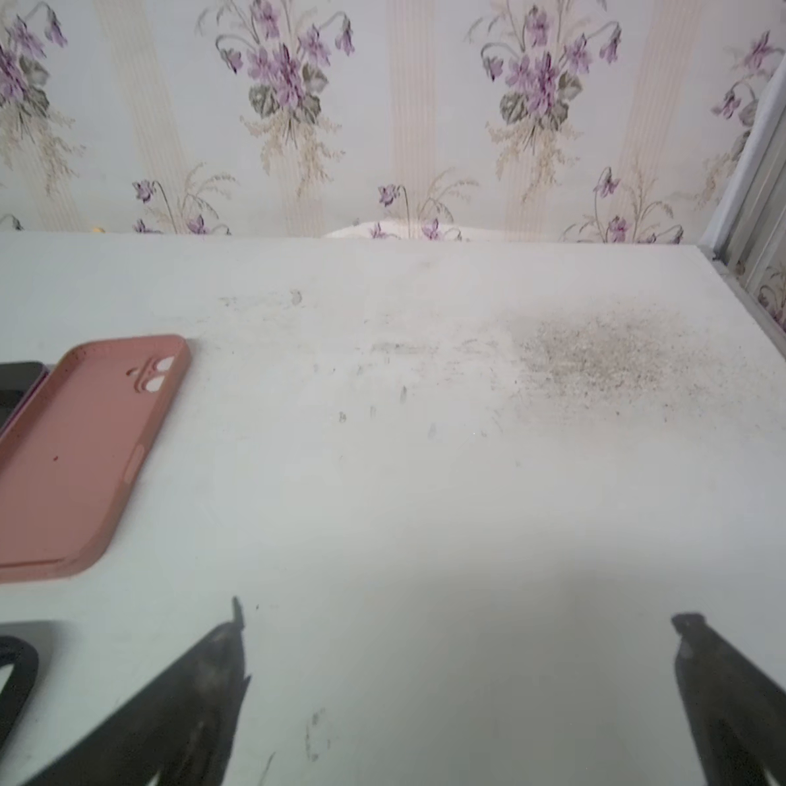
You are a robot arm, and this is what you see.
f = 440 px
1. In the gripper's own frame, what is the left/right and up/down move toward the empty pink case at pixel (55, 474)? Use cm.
Left: 20.8 centimetres, down: 5.0 centimetres
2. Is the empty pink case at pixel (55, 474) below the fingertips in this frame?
No
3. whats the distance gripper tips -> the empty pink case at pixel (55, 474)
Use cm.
Approx. 24.7 centimetres
